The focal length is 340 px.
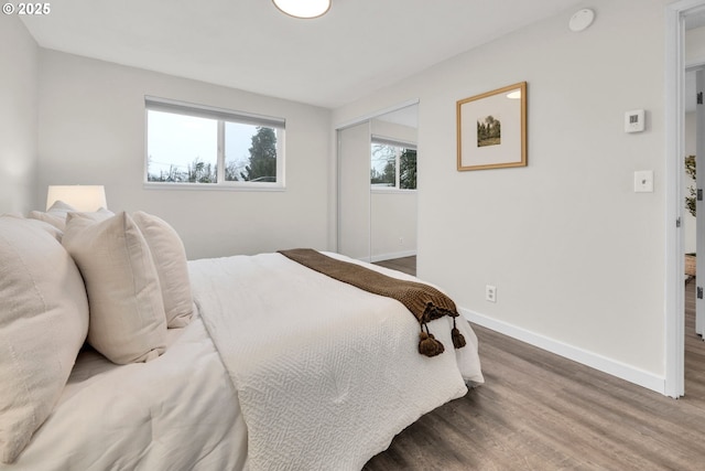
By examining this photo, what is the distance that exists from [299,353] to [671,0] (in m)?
2.60

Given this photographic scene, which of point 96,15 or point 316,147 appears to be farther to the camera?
point 316,147

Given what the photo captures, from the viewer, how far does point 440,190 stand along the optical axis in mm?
3182

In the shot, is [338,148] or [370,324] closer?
[370,324]

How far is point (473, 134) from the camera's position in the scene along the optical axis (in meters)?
2.82

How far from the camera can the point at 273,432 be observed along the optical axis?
104 centimetres

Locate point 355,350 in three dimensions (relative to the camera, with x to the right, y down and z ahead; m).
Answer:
(0.01, 0.44, 1.28)

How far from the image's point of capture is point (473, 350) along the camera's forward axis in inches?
68.2

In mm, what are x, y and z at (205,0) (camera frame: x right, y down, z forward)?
(-953, -1521, 2184)

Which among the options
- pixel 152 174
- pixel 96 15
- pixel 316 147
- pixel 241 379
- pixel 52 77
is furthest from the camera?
pixel 316 147

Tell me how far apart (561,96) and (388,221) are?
7.59 feet

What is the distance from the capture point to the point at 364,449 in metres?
1.24

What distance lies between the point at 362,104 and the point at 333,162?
2.92 feet

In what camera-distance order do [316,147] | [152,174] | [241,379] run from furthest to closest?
1. [316,147]
2. [152,174]
3. [241,379]

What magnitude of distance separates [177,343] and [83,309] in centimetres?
31

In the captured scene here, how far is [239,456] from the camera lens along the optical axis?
1.00 metres

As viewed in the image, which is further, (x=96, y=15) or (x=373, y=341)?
(x=96, y=15)

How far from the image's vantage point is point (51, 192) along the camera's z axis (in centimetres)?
251

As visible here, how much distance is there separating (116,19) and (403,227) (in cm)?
319

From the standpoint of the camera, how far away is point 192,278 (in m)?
1.99

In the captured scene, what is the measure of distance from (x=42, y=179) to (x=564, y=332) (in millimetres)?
4390

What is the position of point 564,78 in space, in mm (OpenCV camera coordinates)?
(1424, -1050, 2262)

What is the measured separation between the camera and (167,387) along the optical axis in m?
0.95
